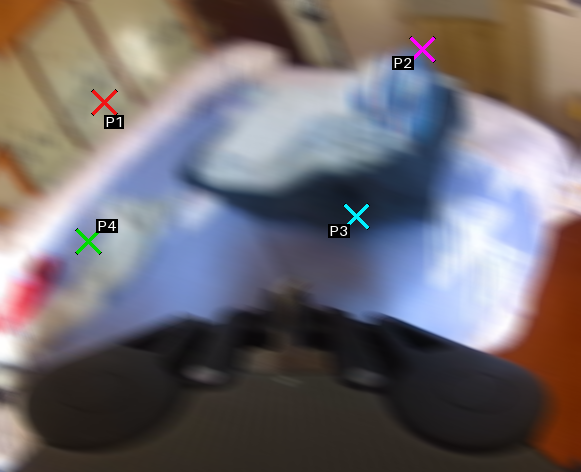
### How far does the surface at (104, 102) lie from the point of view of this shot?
Roughly 165.7 centimetres.

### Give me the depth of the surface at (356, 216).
Roughly 19.9 centimetres.

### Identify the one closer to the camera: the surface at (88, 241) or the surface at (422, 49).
The surface at (88, 241).

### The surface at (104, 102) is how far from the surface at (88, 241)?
Roughly 183.9 centimetres.

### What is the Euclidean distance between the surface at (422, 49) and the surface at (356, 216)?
Roughly 96.2 centimetres.

